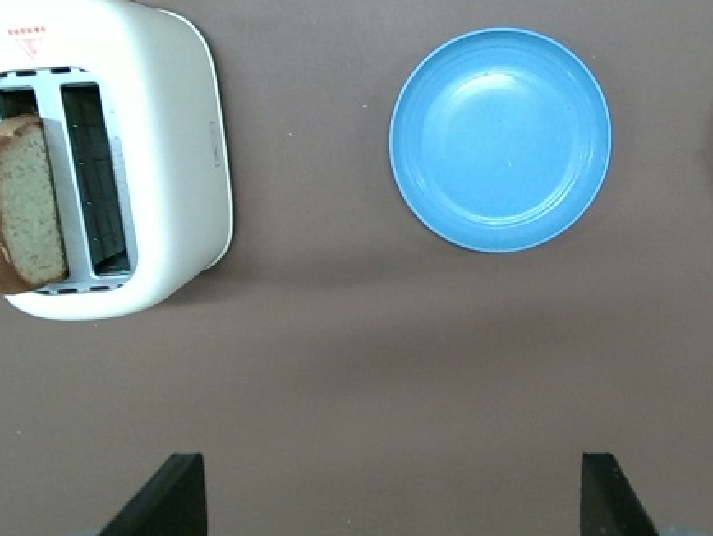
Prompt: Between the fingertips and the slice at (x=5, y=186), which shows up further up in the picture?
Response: In the picture, the slice at (x=5, y=186) appears further up.

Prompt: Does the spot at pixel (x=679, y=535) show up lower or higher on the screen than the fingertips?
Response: In the shot, the spot at pixel (x=679, y=535) appears lower than the fingertips.

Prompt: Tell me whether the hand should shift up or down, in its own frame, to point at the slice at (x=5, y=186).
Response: It's up in the gripper's frame.

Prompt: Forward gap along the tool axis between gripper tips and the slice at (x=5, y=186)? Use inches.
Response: Roughly 8.5 inches.

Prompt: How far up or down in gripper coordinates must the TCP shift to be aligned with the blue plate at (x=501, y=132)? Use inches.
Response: Shift 4.3 inches up.

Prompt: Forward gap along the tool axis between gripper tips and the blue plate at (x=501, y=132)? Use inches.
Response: Roughly 16.9 inches.

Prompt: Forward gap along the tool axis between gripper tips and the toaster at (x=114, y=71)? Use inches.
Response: Roughly 10.2 inches.

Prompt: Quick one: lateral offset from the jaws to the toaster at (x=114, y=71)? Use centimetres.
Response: About 19.9 centimetres to the left.

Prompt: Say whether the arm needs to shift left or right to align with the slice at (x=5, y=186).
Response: My answer: left.

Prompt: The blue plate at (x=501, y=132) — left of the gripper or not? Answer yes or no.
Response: no

